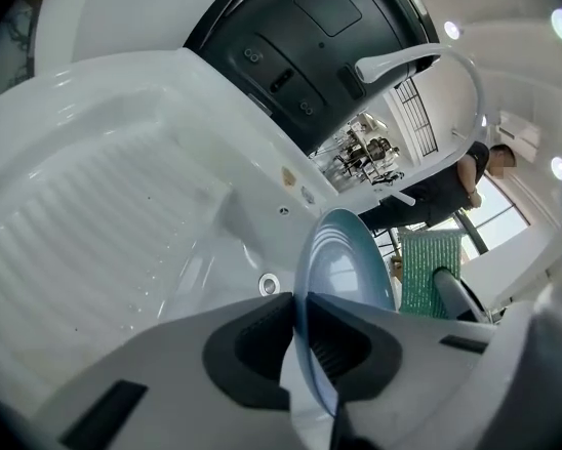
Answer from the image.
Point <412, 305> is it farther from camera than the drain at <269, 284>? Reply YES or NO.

NO

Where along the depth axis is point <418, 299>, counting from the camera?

14.6cm

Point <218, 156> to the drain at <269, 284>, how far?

28.4cm

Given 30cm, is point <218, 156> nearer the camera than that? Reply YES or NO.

YES

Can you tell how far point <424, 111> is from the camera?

320.4cm

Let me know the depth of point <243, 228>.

30.5cm

